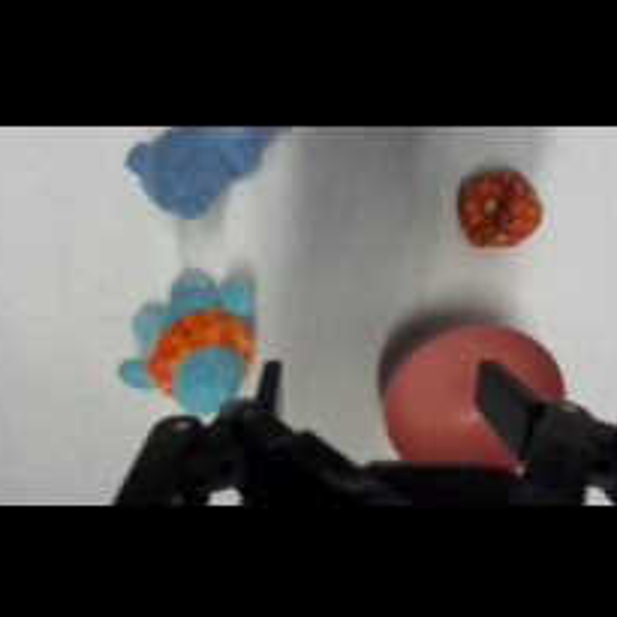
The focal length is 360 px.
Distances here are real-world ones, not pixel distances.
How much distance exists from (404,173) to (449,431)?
0.959 ft

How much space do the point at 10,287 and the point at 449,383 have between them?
492mm

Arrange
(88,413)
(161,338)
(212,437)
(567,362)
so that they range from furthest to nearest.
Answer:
(88,413) > (567,362) > (161,338) > (212,437)

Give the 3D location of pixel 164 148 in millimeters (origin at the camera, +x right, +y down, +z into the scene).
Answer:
(-117, -130, 304)

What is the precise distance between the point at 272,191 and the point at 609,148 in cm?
32.6

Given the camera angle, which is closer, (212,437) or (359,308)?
(212,437)

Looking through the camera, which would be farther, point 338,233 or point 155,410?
point 155,410

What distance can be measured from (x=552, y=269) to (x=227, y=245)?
1.115ft

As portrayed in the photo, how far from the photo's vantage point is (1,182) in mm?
373

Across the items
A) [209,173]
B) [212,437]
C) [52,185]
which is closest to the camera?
[212,437]

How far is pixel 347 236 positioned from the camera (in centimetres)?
37.5

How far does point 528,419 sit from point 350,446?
0.352m

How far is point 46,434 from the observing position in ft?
1.470

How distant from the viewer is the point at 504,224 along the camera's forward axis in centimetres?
31.2

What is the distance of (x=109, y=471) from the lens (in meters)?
0.459

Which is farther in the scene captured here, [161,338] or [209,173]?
[161,338]

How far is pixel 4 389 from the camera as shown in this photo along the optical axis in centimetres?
43.3

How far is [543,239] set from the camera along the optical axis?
0.369 m

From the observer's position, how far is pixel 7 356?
0.422m

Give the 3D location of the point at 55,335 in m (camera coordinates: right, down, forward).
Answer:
(-0.282, 0.031, 0.413)

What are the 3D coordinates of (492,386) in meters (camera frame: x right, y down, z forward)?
(0.071, 0.030, 0.137)

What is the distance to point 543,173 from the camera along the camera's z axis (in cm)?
35.3

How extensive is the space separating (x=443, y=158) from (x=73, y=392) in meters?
0.481
